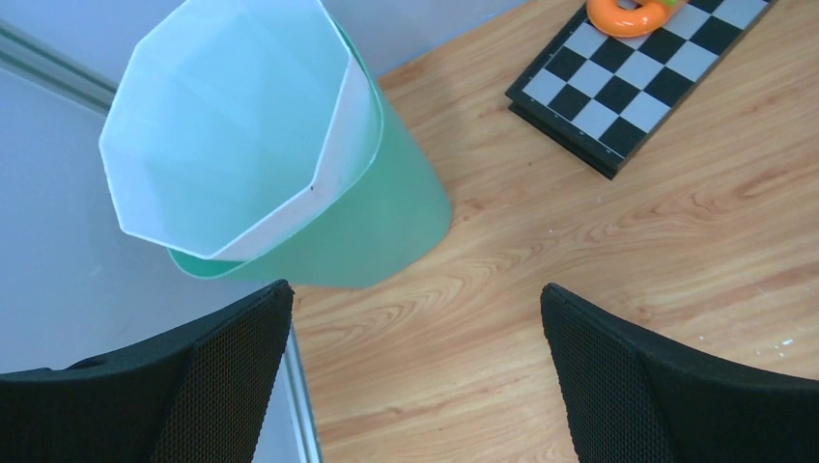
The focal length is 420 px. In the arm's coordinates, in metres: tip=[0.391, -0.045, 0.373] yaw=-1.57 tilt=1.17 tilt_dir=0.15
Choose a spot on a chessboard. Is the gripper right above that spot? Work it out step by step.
Chessboard: at (604, 86)
Going straight down, the gripper lands at: (522, 333)
Error right in the image ≈ 0.108 m
Error up in the image ≈ 0.266 m
Image right, in the arm's axes = (cos(yaw), sin(yaw)) = (cos(-1.57), sin(-1.57)) = (0.001, -1.000)
Image up, in the arm's axes = (-sin(yaw), cos(yaw)) = (1.000, 0.001)
Move = error right × image right + error up × image up = 0.108 × (0.001, -1.000) + 0.266 × (1.000, 0.001) = (0.266, -0.108) m
Goal = tip + move = (0.391, -0.045) + (0.266, -0.108) = (0.657, -0.153) m
Length of the move = √(0.266² + (-0.108)²) = 0.287 m
Lined up (within 0.02 m)? 0.287 ≥ 0.02, so no
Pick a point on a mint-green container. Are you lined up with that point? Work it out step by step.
Mint-green container: at (384, 222)
Going straight down, the gripper lands at: (522, 333)
Error right in the image ≈ -0.096 m
Error up in the image ≈ 0.087 m
Image right, in the arm's axes = (cos(yaw), sin(yaw)) = (cos(-1.57), sin(-1.57)) = (0.001, -1.000)
Image up, in the arm's axes = (-sin(yaw), cos(yaw)) = (1.000, 0.001)
Move = error right × image right + error up × image up = -0.096 × (0.001, -1.000) + 0.087 × (1.000, 0.001) = (0.087, 0.096) m
Goal = tip + move = (0.391, -0.045) + (0.087, 0.096) = (0.478, 0.051) m
Length of the move = √(0.087² + 0.096²) = 0.130 m
Lined up (within 0.02 m)? 0.130 ≥ 0.02, so no
